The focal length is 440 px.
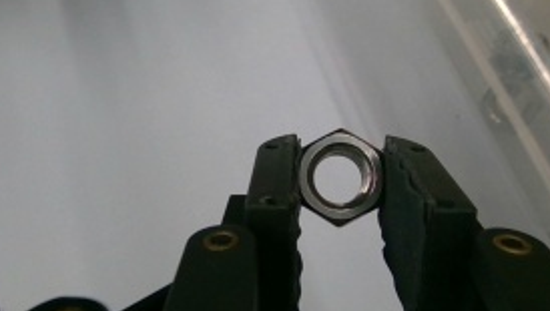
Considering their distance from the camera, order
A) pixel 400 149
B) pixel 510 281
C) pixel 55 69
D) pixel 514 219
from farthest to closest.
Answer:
pixel 55 69, pixel 514 219, pixel 400 149, pixel 510 281

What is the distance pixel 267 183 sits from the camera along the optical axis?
0.081 meters

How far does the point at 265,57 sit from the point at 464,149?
0.117 metres

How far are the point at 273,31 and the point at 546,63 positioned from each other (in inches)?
5.71

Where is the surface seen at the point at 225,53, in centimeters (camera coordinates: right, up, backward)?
(-2.8, 6.0, -25.3)

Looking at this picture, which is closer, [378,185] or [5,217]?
[378,185]

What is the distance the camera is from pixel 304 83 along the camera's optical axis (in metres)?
0.237

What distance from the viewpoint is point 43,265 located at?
0.243 metres

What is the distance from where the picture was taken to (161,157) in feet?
0.803

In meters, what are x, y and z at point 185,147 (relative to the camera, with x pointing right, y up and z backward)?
(-0.049, 0.005, -0.243)

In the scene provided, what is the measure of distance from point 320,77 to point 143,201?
4.60 inches

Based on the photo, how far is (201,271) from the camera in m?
0.063

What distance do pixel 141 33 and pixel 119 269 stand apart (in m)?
0.140

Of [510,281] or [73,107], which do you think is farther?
[73,107]

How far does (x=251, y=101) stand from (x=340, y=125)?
2.01 inches

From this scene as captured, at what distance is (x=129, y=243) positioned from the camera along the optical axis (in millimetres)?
236

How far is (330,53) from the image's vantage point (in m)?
0.238

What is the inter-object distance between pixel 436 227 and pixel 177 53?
22.0 centimetres

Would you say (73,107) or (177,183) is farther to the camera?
(73,107)

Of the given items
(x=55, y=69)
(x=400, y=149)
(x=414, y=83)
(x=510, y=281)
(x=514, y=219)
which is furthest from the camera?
(x=55, y=69)

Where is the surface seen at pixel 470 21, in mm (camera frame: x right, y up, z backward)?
(105, 72, -225)

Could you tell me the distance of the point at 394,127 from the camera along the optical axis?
220mm

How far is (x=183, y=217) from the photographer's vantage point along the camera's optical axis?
0.763 feet
